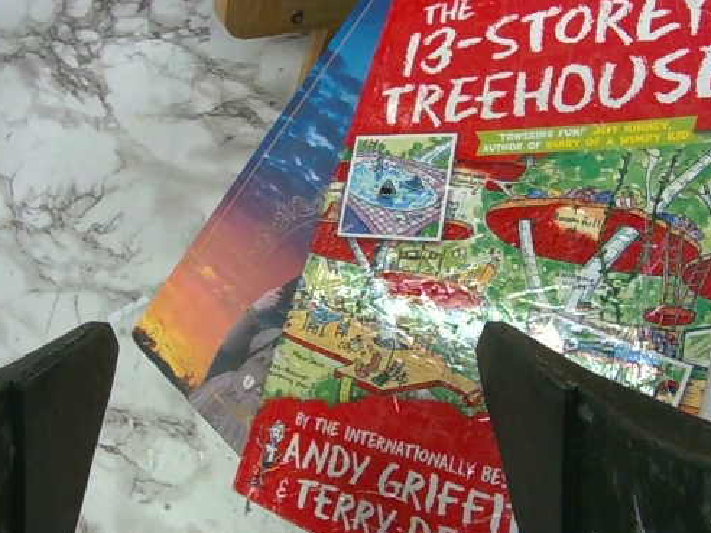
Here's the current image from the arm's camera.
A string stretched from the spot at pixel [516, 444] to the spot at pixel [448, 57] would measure 0.14 metres.
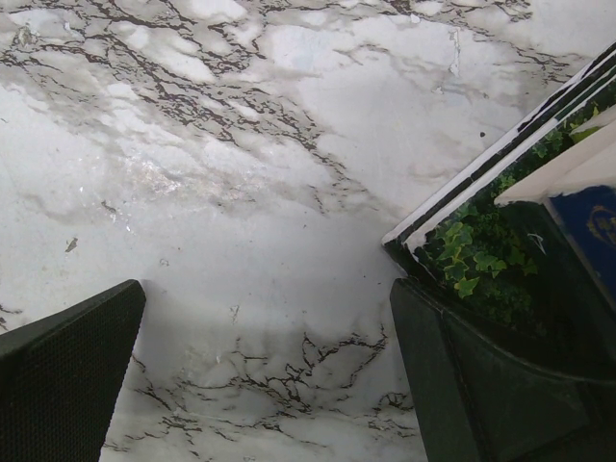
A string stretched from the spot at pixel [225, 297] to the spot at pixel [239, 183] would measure 0.04 metres.
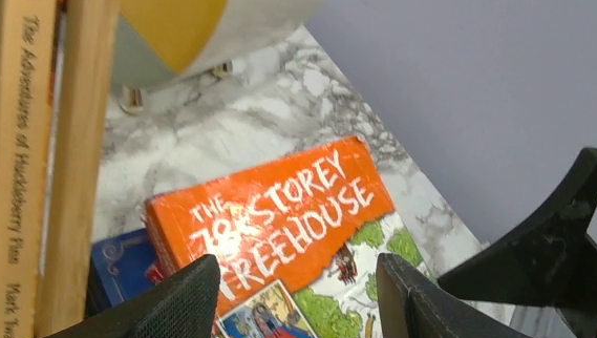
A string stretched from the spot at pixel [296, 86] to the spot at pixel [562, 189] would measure 0.40 metres.
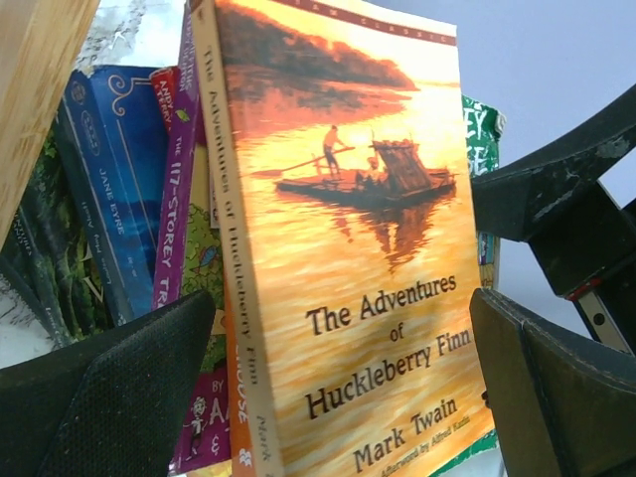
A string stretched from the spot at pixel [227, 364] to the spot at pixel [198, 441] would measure 0.03 metres.
